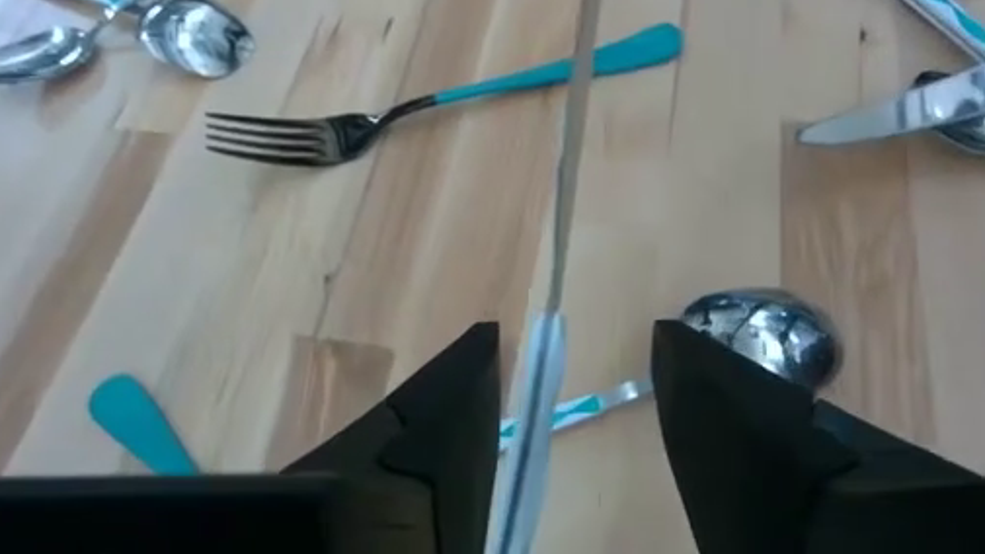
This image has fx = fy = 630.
Gripper to the right of the fork at x=328, y=139? (yes/no) Answer: Yes.
Gripper fingertips to the spoon at x=41, y=57, straight line: more than 20 cm? (yes/no) Answer: Yes.
In this photo, with respect to the knife at x=978, y=90, does the spoon at x=41, y=57 appear left or right? Answer: Left.
In the picture, would the teal handle at x=125, y=408 be moved right or left to get to the fork at x=328, y=139? Answer: Right.
As the frame is displayed, does the knife at x=978, y=90 sit down or up from the teal handle at x=125, y=408? Answer: Up.
